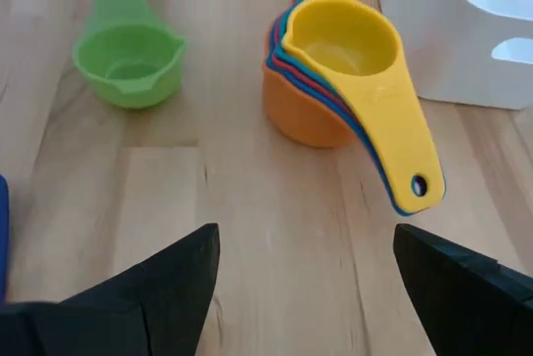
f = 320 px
How far does the yellow cup seen at (x=342, y=39) sit from the gripper fingertips? (Unit: millimetres) Roughly is fine. Answer in JSON.

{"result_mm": 142}

Tell me whether the jaws would still fall short of the orange cup seen at (x=305, y=120) once pushed 46mm along their axis. Answer in JSON.

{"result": true}

Which one, up or down in the camera frame, makes the tool point straight at the orange cup seen at (x=305, y=120)? Answer in JSON.

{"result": "up"}

